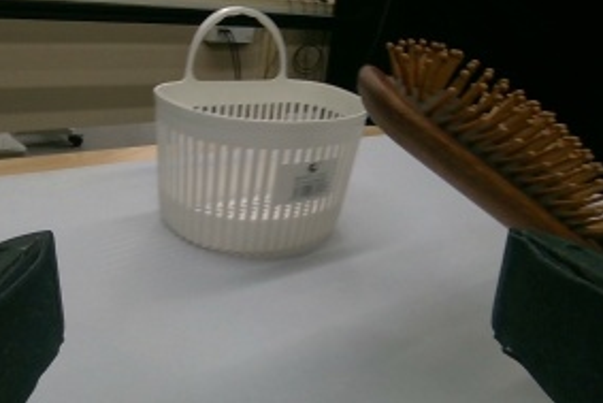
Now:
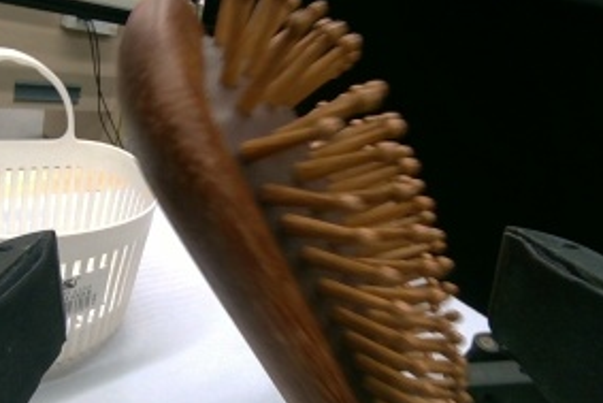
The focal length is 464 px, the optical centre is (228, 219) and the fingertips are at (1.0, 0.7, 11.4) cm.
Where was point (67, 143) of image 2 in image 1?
[280, 82]
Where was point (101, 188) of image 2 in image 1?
[307, 115]
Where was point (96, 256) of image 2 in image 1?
[330, 146]
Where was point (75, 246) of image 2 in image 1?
[318, 133]
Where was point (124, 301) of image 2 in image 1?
[341, 200]
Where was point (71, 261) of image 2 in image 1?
[315, 146]
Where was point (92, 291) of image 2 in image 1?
[326, 178]
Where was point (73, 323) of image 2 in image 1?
[310, 206]
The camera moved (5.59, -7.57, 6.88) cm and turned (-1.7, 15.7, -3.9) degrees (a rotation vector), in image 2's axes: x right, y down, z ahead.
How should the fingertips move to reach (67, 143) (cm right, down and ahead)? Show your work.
In image 1: (280, 82)
Lens distortion: small
Without the rotation = (280, 82) rotated by (1.7, -15.7, 3.9) degrees = (162, 66)
Parallax in x = 162 - 67 = 95 px
Pixels from centre = 162 - 228 = -66 px
Depth = (focal length * move right - pixels from centre * move ahead) / parallax = (464 * 5.59 - (-66) * 6.88) / 95 = (2593.76 - (-454.08)) / 95 = 3047.84 / 95 = 32.1 cm
Right of the camera = (x - centre x) * depth / focal length = (67 - 228) * 32.1 / 464 = -11.1 cm
Down from the camera = (y - centre y) * depth / focal length = (143 - 219) * 32.1 / 464 = -5.3 cm
Offset = (right, down, depth) - fingertips = (-11.1, -5.3, 32.1) - (1.0, 0.7, 11.4) = (-12.1, -6.0, 20.7) cm
Would closing now pinch that exact spot? no
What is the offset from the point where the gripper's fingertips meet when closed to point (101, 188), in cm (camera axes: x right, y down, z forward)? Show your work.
In image 1: (307, 115)
Lens distortion: small
Without the rotation = (307, 115) rotated by (1.7, -15.7, 3.9) degrees = (186, 103)
Parallax in x = 186 - 101 = 85 px
Pixels from centre = 186 - 228 = -42 px
Depth = (focal length * move right - pixels from centre * move ahead) / parallax = (464 * 5.59 - (-42) * 6.88) / 85 = (2593.76 - (-288.96)) / 85 = 2882.72 / 85 = 33.9 cm
Right of the camera = (x - centre x) * depth / focal length = (101 - 228) * 33.9 / 464 = -9.3 cm
Down from the camera = (y - centre y) * depth / focal length = (188 - 219) * 33.9 / 464 = -2.3 cm
Offset = (right, down, depth) - fingertips = (-9.3, -2.3, 33.9) - (1.0, 0.7, 11.4) = (-10.3, -3.0, 22.5) cm
Would closing now pinch that exact spot? no
